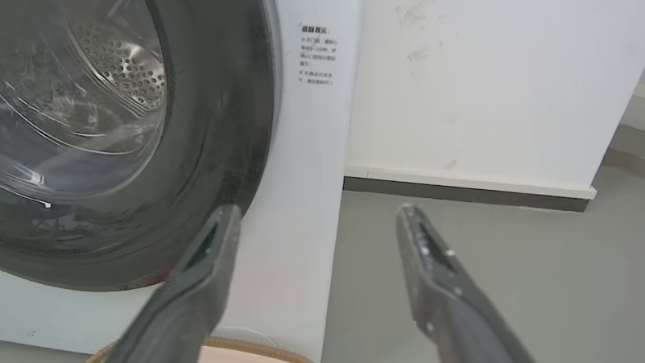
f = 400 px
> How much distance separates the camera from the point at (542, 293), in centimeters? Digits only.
79.3
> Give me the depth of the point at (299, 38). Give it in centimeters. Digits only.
32.5
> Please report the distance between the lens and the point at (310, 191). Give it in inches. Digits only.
15.7
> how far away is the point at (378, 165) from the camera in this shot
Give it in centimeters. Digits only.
104.6
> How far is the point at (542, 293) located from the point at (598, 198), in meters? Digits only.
0.498
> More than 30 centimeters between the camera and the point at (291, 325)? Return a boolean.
true
